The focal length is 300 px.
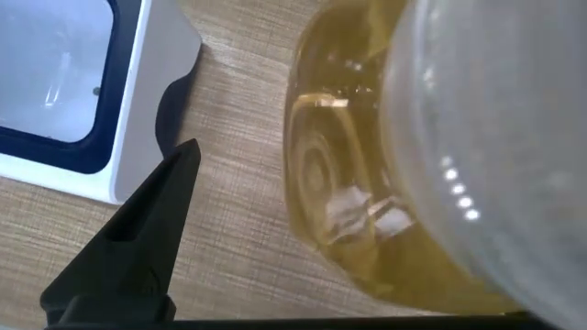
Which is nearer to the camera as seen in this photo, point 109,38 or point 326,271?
point 109,38

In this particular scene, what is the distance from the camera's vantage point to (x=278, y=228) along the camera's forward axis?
0.18m

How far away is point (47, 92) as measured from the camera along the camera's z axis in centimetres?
12.7

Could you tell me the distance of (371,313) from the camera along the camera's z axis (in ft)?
0.58

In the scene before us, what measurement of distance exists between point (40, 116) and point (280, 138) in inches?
4.54

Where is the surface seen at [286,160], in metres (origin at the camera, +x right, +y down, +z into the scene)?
(-0.003, -0.002, 0.182)

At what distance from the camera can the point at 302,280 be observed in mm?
177

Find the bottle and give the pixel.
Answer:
(368, 183)

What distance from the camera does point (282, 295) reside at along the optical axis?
0.18 metres

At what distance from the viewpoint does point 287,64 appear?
7.37 inches

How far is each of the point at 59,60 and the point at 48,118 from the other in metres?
0.03

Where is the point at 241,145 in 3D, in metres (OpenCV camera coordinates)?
(-0.031, -0.011, 0.184)

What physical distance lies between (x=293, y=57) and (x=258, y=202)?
9.2cm

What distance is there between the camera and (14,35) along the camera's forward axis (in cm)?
12.7

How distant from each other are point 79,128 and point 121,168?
2.6 centimetres

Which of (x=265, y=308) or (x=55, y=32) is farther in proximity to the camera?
(x=265, y=308)

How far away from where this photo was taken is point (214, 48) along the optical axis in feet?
0.62
